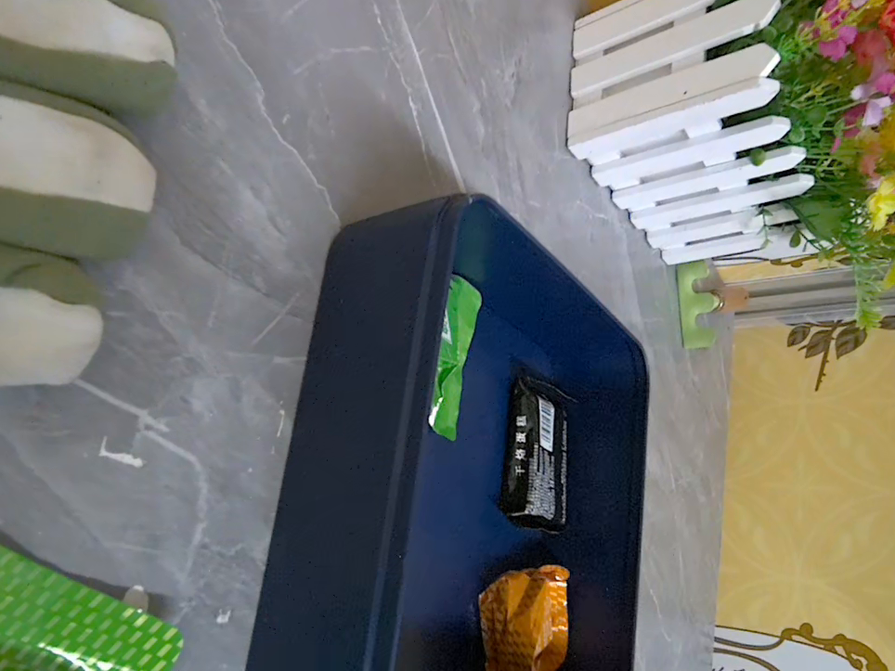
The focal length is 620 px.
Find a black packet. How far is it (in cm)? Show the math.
Location: (531, 500)
Endpoints: (530, 527), (546, 384)
Size in pixels = sqrt((546 - 530)**2 + (527 - 384)**2) = 144 px
Actual size ~ 7.5 cm
Depth = focal length * actual size / size in pixels = 620 * 7.5 / 144 = 32.3 cm
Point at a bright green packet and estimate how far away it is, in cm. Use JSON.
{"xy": [463, 334], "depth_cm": 29.3}
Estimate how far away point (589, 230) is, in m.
0.429
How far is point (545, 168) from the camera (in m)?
0.385
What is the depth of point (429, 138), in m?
0.295
